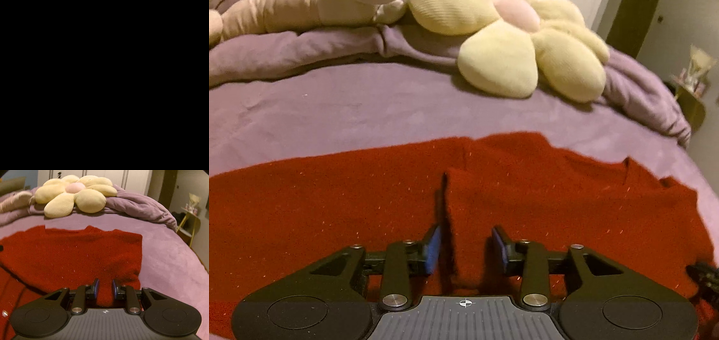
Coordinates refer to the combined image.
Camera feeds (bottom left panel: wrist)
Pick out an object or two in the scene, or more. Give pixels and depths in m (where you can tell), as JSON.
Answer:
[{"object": "small yellow side table", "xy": [189, 222]}, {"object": "bunched purple blanket", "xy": [141, 205], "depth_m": 0.466}, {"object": "garment", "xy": [65, 255], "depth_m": 0.165}]

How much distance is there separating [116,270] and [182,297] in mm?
157

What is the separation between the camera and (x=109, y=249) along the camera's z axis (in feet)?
0.58

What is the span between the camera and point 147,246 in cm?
27.6

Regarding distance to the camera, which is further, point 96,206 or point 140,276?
point 96,206

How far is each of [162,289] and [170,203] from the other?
120.66 inches

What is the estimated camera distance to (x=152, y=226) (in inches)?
16.96

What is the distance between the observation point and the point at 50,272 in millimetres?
135

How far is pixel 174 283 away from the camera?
176 mm

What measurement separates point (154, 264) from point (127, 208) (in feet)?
1.24

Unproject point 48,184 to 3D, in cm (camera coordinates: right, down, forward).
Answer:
(-38.8, -50.0, 42.1)

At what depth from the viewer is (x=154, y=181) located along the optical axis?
232.2cm

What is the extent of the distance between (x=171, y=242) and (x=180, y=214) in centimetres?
189.3

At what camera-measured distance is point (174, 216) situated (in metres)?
1.56

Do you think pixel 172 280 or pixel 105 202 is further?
pixel 105 202

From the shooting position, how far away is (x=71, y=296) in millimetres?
86

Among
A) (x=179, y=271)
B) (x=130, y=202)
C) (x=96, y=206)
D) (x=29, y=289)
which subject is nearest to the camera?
(x=29, y=289)

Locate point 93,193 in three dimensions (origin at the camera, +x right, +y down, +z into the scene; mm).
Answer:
(-64, -331, 413)
